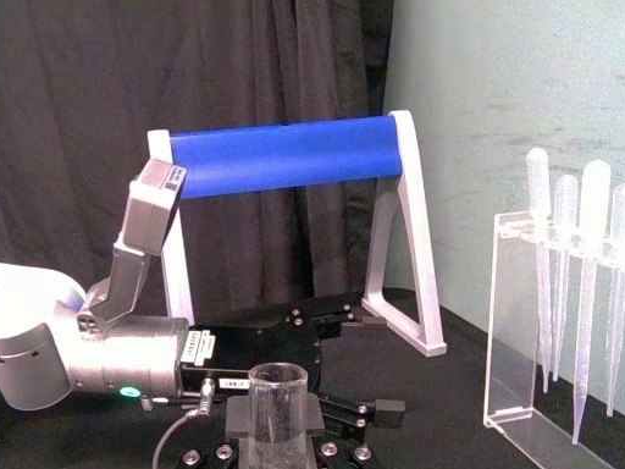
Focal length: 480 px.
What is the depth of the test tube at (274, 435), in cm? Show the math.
True size ~ 1.7 cm
Edges: (249, 435), (305, 435)
Size in pixels = 305 - 249 = 56 px
Depth = focal length * true size / size in pixels = 480 * 1.7 / 56 = 14.6 cm
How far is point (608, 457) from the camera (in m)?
0.369
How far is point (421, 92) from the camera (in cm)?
114.9
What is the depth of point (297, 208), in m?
1.010
